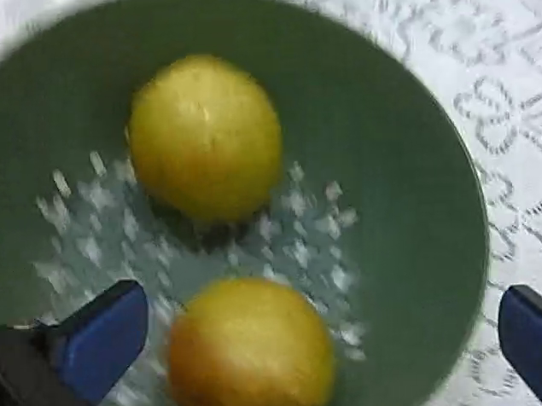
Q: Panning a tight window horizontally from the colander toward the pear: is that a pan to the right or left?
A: Left
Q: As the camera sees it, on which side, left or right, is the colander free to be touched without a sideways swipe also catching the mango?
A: Right
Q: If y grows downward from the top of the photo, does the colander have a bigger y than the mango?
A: No
